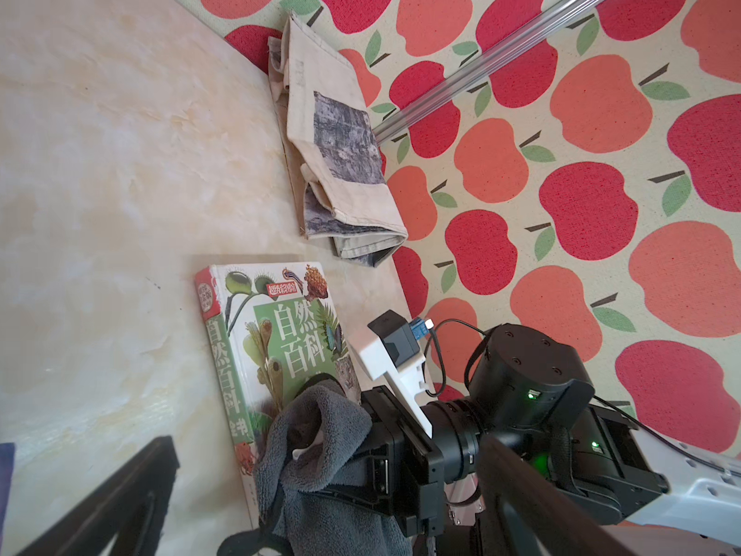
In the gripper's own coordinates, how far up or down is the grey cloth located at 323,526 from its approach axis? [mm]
162 mm down
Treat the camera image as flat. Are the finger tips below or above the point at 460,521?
above
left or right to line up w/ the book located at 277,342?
left
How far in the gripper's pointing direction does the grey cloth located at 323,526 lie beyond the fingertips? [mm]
58 mm
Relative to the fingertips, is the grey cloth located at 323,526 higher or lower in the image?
lower
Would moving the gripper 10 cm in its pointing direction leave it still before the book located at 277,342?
yes
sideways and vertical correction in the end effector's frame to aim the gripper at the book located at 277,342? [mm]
47 mm left; 105 mm down
